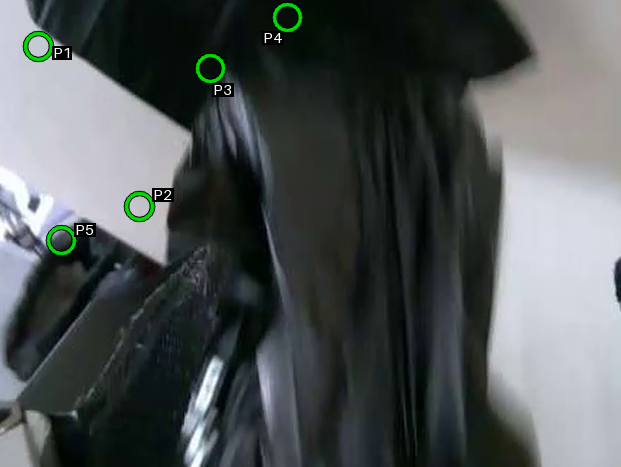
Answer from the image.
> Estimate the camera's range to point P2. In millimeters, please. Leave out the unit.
776
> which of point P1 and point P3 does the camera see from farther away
point P1
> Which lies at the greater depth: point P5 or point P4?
point P5
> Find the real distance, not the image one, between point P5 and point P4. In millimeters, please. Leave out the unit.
954
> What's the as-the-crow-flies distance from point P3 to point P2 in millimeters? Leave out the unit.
382
